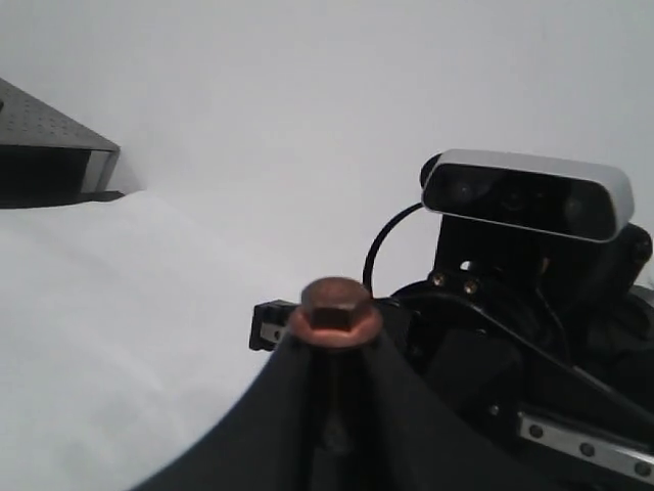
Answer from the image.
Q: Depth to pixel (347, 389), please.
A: About 10.2 centimeters
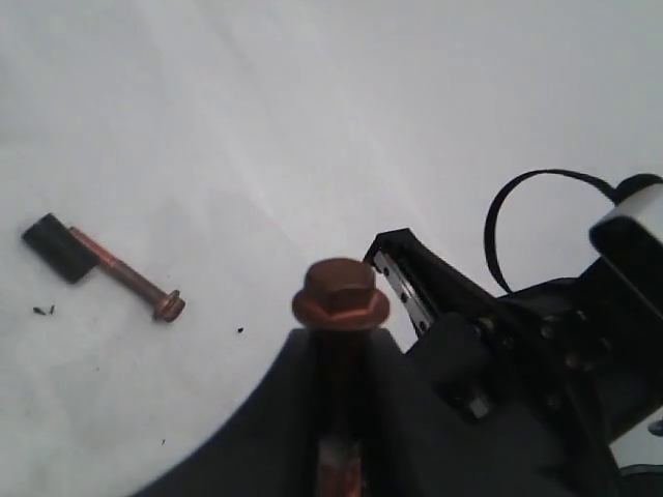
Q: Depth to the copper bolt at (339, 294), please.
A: About 10.3 centimeters
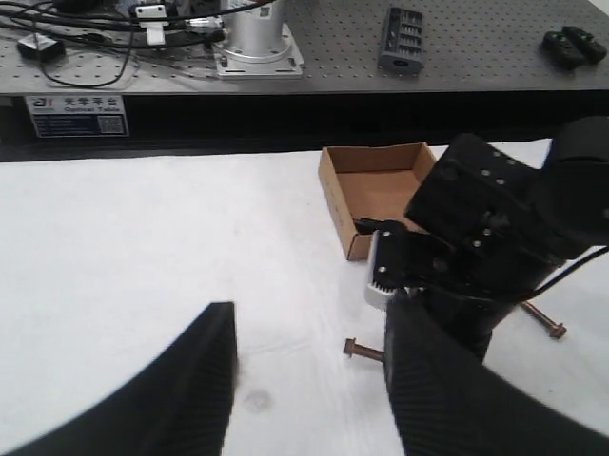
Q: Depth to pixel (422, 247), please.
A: About 36.5 centimeters
